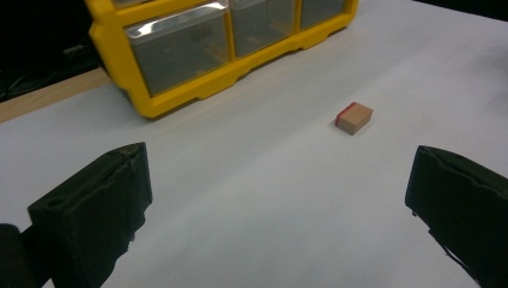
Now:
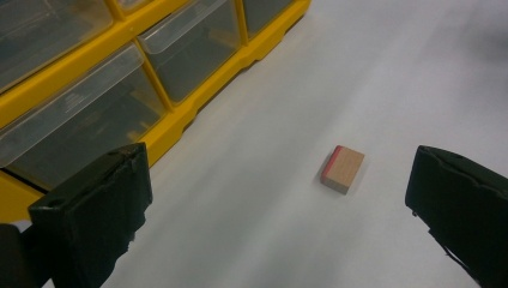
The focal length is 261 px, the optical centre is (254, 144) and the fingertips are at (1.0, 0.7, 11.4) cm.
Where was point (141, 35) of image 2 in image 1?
out of view
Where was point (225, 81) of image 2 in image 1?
[275, 55]
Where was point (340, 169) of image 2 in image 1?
[352, 114]
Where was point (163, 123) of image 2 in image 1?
[224, 68]
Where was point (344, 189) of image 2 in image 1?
[352, 128]
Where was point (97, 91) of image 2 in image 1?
[197, 19]
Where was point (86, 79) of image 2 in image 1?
[193, 10]
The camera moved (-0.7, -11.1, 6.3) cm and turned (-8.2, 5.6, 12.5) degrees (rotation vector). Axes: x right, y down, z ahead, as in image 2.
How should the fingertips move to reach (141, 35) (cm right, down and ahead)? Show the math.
Match in image 1: out of view, so can't triangulate
Estimated depth ≈ 19.3 cm
Right of the camera = (x − centre x) × depth / focal length = (141 − 254) × 19.3 / 261 = -8.4 cm
Down from the camera = (y − centre y) × depth / focal length = (35 − 144) × 19.3 / 261 = -8.1 cm
From the fingertips = (right, down, depth) − fingertips = (-8.4, -8.1, 19.3) − (1.0, 0.7, 11.4) = (-9.4, -8.8, 7.9) cm
Is that point where the fingertips would close? no
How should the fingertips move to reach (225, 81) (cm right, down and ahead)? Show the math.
Match in image 1: (275, 55)
Lens distortion: small
With the camera's turn undone = (275, 55) rotated by (8.2, -5.6, -12.5) degrees = (225, 11)
Shift in y = 11 − 81 = -70 px
Pixels from centre = 11 − 144 = -133 px
Depth = (focal length × move down − pixels from centre × move ahead) / shift = (261 × (-11.1) − (-133) × 6.3) / (-70) = (-2897.1 − (-837.9)) / (-70) = -2059.2 / (-70) = 29.4 cm
Right of the camera = (x − centre x) × depth / focal length = (225 − 254) × 29.4 / 261 = -3.3 cm
Down from the camera = (y − centre y) × depth / focal length = (81 − 144) × 29.4 / 261 = -7.1 cm
From the fingertips = (right, down, depth) − fingertips = (-3.3, -7.1, 29.4) − (1.0, 0.7, 11.4) = (-4.3, -7.8, 18.0) cm
Is that point where the fingertips would close? no
